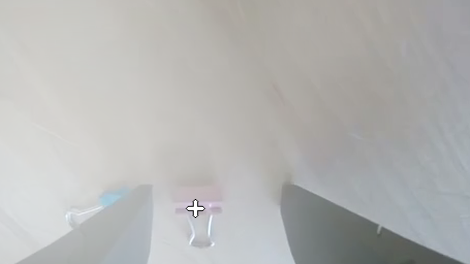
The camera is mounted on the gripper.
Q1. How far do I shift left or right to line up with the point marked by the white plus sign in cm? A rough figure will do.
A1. left by 1 cm

